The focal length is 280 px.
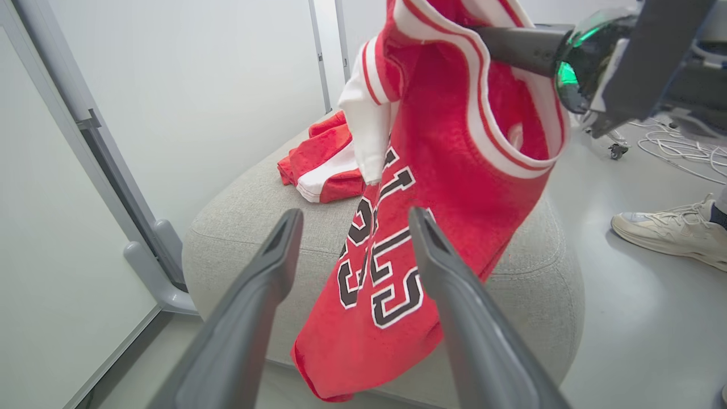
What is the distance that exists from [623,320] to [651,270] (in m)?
0.20

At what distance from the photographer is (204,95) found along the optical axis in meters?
0.74

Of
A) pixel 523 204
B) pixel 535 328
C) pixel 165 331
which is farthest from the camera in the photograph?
pixel 165 331

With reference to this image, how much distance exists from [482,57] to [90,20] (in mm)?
694

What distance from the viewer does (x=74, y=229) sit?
46.6 centimetres

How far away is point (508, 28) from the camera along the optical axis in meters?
0.16

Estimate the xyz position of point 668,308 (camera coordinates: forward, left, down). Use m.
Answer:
(0.542, -0.634, 0.239)

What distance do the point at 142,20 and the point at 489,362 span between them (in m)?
0.82

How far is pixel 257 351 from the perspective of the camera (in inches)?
2.65

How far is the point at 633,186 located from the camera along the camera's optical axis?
36.97 inches

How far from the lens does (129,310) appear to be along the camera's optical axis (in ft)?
1.84

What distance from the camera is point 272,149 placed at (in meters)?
1.07

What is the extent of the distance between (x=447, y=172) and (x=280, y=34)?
1.17 meters

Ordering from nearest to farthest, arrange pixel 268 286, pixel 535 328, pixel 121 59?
pixel 268 286
pixel 535 328
pixel 121 59

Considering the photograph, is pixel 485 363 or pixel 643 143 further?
pixel 643 143

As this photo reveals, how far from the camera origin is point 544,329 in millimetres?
268

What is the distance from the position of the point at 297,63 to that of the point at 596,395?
1.38 m

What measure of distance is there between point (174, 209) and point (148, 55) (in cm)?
35.0

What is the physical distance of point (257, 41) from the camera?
3.102 ft

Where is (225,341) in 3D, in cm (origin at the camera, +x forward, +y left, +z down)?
(5.9, 3.0, 3.2)

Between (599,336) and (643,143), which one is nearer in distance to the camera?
(599,336)

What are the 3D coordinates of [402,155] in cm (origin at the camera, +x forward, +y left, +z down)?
(19.0, -2.6, -2.7)

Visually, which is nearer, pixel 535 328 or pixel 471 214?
pixel 471 214
